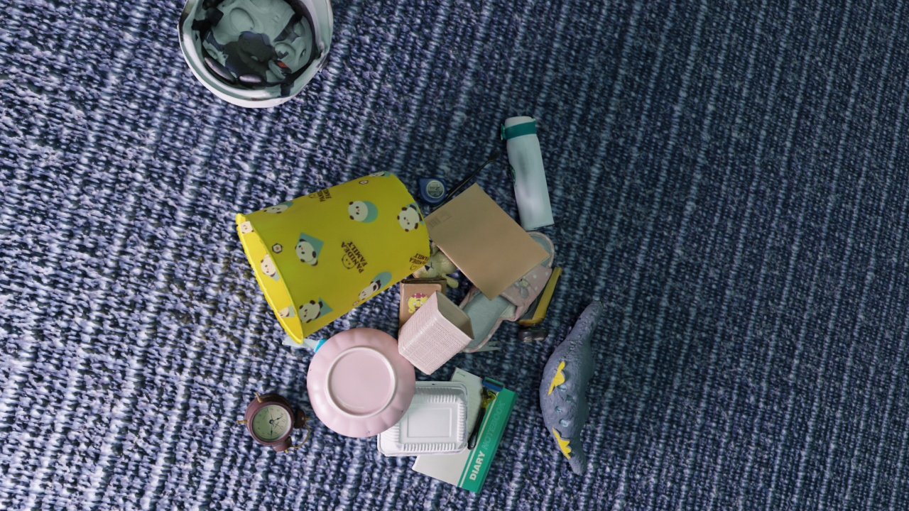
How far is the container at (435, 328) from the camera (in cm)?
116.0
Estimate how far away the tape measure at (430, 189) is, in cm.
123.7
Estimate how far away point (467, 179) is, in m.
1.260
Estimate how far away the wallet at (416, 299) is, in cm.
120.4
